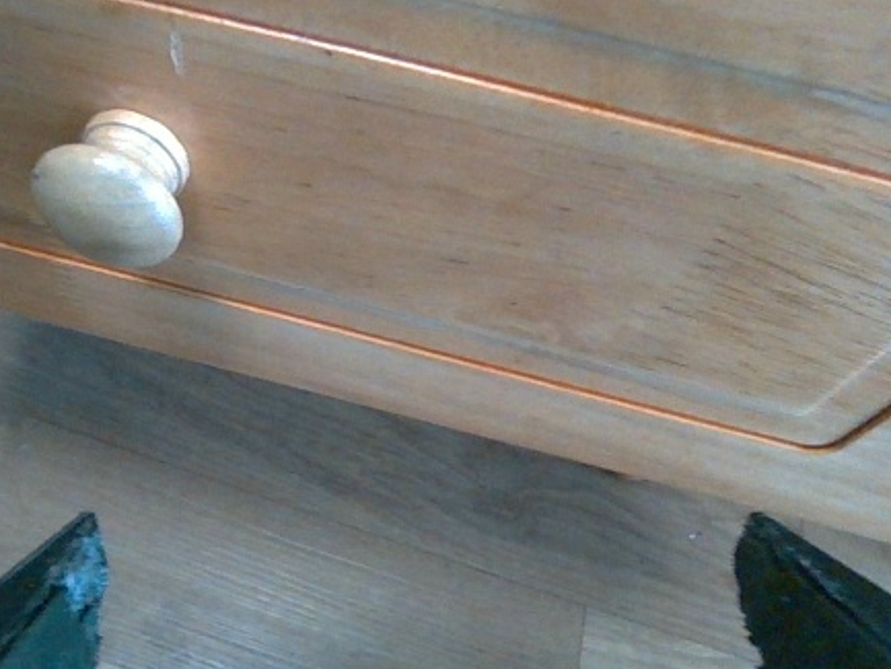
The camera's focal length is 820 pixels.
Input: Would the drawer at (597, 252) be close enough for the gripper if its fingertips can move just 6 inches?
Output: Yes
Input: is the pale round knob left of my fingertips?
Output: Yes
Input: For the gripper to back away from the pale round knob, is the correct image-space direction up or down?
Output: down
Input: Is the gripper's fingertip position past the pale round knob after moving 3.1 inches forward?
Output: Yes
